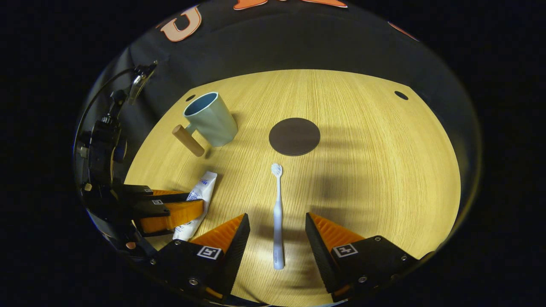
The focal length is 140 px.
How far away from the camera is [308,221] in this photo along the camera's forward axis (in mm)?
124

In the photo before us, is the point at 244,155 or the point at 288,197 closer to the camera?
the point at 288,197

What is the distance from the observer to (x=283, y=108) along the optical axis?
261 millimetres

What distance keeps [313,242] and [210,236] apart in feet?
0.297

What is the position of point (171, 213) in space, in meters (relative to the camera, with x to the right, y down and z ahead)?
(-0.117, 0.072, 0.107)

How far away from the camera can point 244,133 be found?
244mm

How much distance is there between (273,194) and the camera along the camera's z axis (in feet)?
0.569

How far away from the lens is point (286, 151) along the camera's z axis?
0.201 m

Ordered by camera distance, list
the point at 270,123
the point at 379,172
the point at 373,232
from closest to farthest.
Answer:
1. the point at 373,232
2. the point at 379,172
3. the point at 270,123

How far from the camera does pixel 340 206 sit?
146mm

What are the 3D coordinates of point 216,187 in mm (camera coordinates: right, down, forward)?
(-91, 53, 194)

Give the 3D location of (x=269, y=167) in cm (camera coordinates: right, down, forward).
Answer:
(-0.7, 1.5, 19.6)

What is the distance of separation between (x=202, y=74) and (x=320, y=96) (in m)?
0.589

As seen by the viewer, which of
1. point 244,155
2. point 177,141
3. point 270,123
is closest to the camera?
point 244,155

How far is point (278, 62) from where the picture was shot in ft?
1.270

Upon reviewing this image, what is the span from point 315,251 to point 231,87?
1.640ft

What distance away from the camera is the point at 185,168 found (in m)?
0.230

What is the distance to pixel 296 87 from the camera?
302mm

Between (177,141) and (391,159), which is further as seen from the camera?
(177,141)

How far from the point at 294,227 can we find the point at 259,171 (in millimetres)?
101

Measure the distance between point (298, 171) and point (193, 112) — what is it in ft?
0.698

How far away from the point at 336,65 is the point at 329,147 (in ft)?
1.319

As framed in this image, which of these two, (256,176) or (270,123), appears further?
(270,123)
